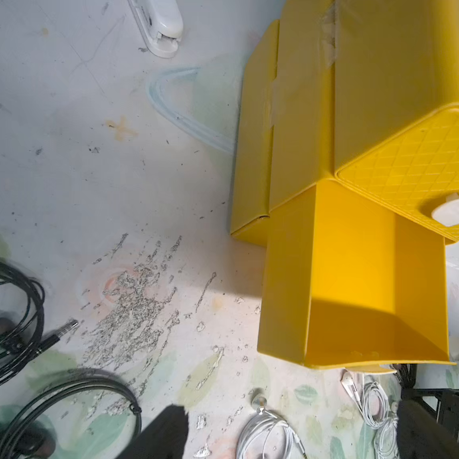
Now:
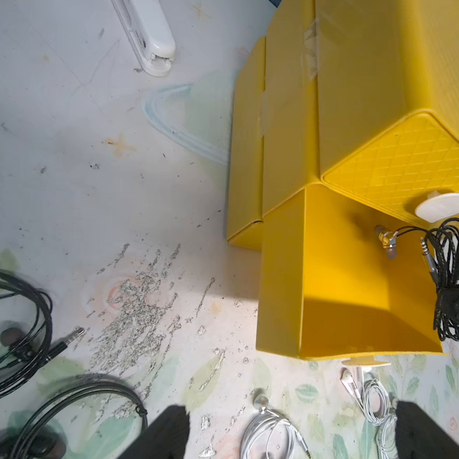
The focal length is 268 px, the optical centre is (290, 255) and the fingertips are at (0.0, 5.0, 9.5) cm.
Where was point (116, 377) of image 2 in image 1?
[110, 372]
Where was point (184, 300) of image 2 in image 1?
[183, 294]
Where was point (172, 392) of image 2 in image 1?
[168, 390]
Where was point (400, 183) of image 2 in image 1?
[418, 184]
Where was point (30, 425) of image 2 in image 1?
[18, 420]
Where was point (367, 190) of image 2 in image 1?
[382, 189]
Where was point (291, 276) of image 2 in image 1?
[298, 276]
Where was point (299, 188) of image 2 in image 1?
[311, 183]
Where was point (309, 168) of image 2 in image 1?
[322, 162]
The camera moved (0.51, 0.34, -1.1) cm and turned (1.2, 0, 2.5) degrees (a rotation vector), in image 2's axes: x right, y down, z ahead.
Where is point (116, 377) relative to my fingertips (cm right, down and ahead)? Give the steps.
Match in image 1: (110, 372)
Lens distortion: small, but non-square pixels can throw off triangulation
Depth by eye ≈ 21.8 cm
Right of the camera ≈ -14.1 cm
Down from the camera ≈ 9.2 cm
From the fingertips = (right, down, depth) − fingertips = (-14.1, 9.2, 21.8) − (0.0, 5.0, 9.5) = (-14.1, 4.2, 12.3) cm
Is that point where the fingertips would close? no
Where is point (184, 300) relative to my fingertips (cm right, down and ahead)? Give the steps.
Match in image 1: (183, 294)
Lens distortion: small
Without the rotation = (183, 294) rotated by (-1.2, 0, -2.5) degrees = (185, 304)
Shift in y = 304 − 300 = 4 px, too small to triangulate
Depth by eye ≈ 26.0 cm
Right of the camera ≈ -10.3 cm
Down from the camera ≈ 4.0 cm
From the fingertips = (right, down, depth) − fingertips = (-10.3, 4.0, 26.0) − (0.0, 5.0, 9.5) = (-10.3, -1.0, 16.5) cm
Is that point where the fingertips would close? no
